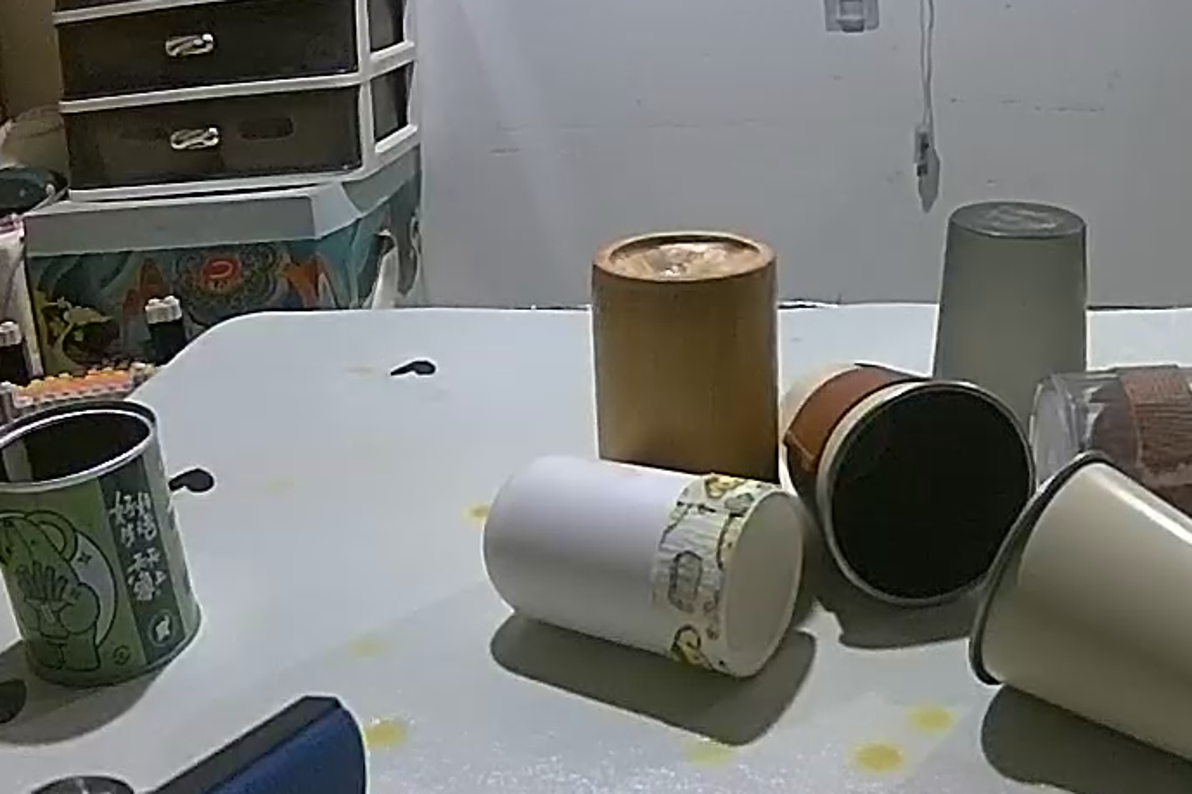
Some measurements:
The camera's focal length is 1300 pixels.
(1) The white cup located at 634,556 — real length?
[A] 0.06 m [B] 0.11 m
Solution: B
(2) Is the white cup located at 634,556 more than 0.1 m in width?
[A] No [B] Yes
Solution: A
